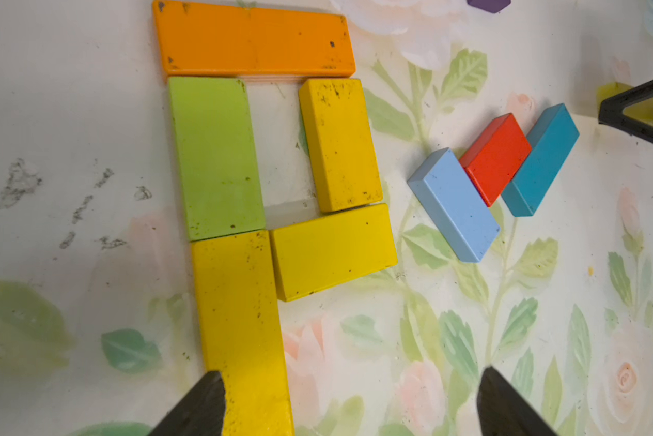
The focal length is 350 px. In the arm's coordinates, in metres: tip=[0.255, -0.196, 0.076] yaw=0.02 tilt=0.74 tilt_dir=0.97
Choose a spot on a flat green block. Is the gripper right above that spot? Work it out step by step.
Flat green block: at (217, 157)
Going straight down, the gripper lands at: (281, 330)
Gap right in the image ≈ -0.032 m
Gap up in the image ≈ 0.069 m
Image right, in the arm's axes = (cos(yaw), sin(yaw)) = (cos(0.02), sin(0.02)) = (1.000, 0.020)
Image up, in the arm's axes = (-sin(yaw), cos(yaw)) = (-0.020, 1.000)
Move = gap right × image right + gap up × image up = -0.032 × (1.000, 0.020) + 0.069 × (-0.020, 1.000) = (-0.033, 0.068) m
Goal = tip + move = (0.255, -0.196) + (-0.033, 0.068) = (0.222, -0.128) m
Distance to move = √((-0.033)² + 0.068²) = 0.076 m
Lined up (within 0.02 m)? 0.076 ≥ 0.02, so no
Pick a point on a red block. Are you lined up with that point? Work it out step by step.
Red block: at (496, 157)
Going straight down, the gripper lands at: (281, 330)
Gap right in the image ≈ 0.134 m
Gap up in the image ≈ 0.086 m
Image right, in the arm's axes = (cos(yaw), sin(yaw)) = (cos(0.02), sin(0.02)) = (1.000, 0.020)
Image up, in the arm's axes = (-sin(yaw), cos(yaw)) = (-0.020, 1.000)
Move = gap right × image right + gap up × image up = 0.134 × (1.000, 0.020) + 0.086 × (-0.020, 1.000) = (0.132, 0.089) m
Goal = tip + move = (0.255, -0.196) + (0.132, 0.089) = (0.387, -0.107) m
Distance to move = √(0.132² + 0.089²) = 0.159 m
Lined up (within 0.02 m)? 0.159 ≥ 0.02, so no
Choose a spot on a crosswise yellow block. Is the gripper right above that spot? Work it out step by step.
Crosswise yellow block: at (334, 252)
Going straight down, the gripper lands at: (281, 330)
Gap right in the image ≈ 0.020 m
Gap up in the image ≈ 0.033 m
Image right, in the arm's axes = (cos(yaw), sin(yaw)) = (cos(0.02), sin(0.02)) = (1.000, 0.020)
Image up, in the arm's axes = (-sin(yaw), cos(yaw)) = (-0.020, 1.000)
Move = gap right × image right + gap up × image up = 0.020 × (1.000, 0.020) + 0.033 × (-0.020, 1.000) = (0.019, 0.033) m
Goal = tip + move = (0.255, -0.196) + (0.019, 0.033) = (0.274, -0.163) m
Distance to move = √(0.019² + 0.033²) = 0.038 m
Lined up (within 0.02 m)? 0.038 ≥ 0.02, so no
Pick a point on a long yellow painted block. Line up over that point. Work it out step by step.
Long yellow painted block: at (244, 356)
Going straight down, the gripper lands at: (281, 330)
Gap right in the image ≈ -0.019 m
Gap up in the image ≈ -0.005 m
Image right, in the arm's axes = (cos(yaw), sin(yaw)) = (cos(0.02), sin(0.02)) = (1.000, 0.020)
Image up, in the arm's axes = (-sin(yaw), cos(yaw)) = (-0.020, 1.000)
Move = gap right × image right + gap up × image up = -0.019 × (1.000, 0.020) + (-0.005) × (-0.020, 1.000) = (-0.019, -0.005) m
Goal = tip + move = (0.255, -0.196) + (-0.019, -0.005) = (0.236, -0.201) m
Distance to move = √((-0.019)² + (-0.005)²) = 0.01965 m
Lined up to begin with (within 0.02 m)? 0.01965 < 0.02, so yes
